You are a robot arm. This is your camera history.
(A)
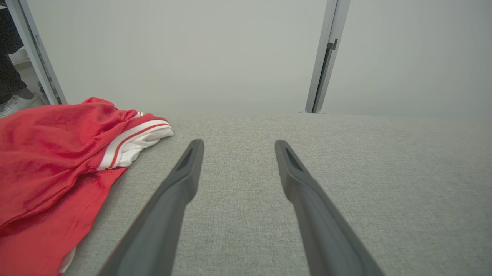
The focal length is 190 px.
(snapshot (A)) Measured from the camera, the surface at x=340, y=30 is twenty-three inches away.
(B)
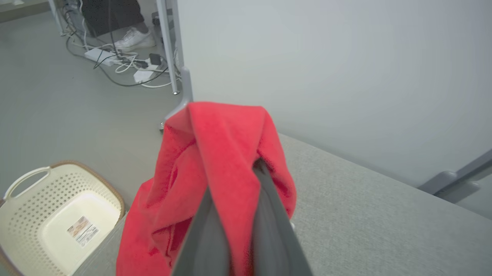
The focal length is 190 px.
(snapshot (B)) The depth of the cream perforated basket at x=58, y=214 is twenty-two inches.
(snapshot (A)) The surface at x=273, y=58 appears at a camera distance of twenty-five inches.
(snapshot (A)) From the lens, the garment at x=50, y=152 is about eight inches away.
